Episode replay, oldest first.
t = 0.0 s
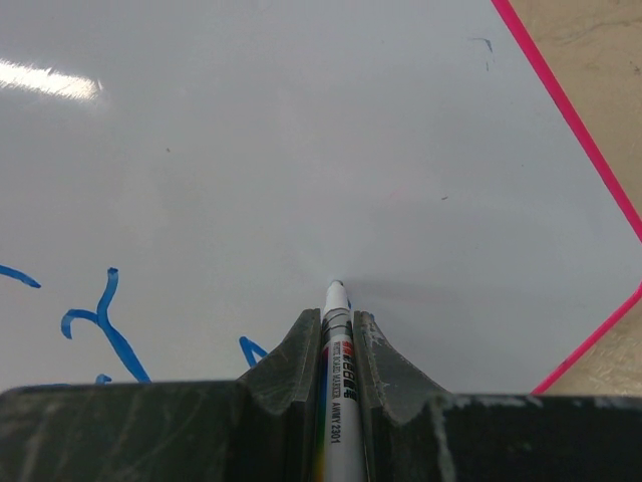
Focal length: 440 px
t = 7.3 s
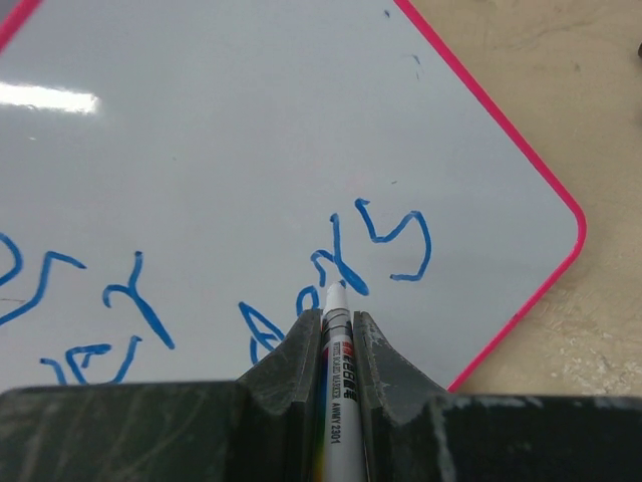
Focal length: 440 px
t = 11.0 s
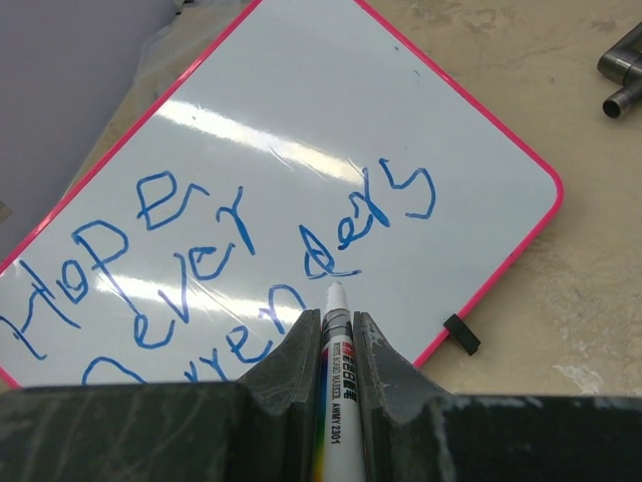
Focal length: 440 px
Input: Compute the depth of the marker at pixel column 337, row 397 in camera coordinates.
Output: About 9.7 cm
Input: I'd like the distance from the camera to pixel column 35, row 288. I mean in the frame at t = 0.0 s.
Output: About 16.4 cm
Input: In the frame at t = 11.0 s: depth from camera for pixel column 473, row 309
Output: About 36.2 cm
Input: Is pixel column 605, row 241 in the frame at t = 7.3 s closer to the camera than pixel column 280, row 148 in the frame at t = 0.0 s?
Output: No
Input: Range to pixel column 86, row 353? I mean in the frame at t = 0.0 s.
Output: About 17.2 cm
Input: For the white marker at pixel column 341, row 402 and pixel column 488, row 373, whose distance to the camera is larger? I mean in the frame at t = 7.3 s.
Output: Pixel column 488, row 373
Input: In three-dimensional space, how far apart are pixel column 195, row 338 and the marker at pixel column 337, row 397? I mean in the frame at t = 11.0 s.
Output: About 27.1 cm
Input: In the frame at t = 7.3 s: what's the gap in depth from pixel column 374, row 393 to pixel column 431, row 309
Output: About 18.5 cm
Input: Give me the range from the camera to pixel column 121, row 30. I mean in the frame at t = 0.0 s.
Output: About 14.6 cm
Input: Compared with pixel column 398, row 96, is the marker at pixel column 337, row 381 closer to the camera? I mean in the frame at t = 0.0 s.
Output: Yes
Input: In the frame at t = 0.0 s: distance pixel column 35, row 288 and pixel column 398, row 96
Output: About 15.3 cm
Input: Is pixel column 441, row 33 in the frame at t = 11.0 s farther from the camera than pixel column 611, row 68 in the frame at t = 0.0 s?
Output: Yes
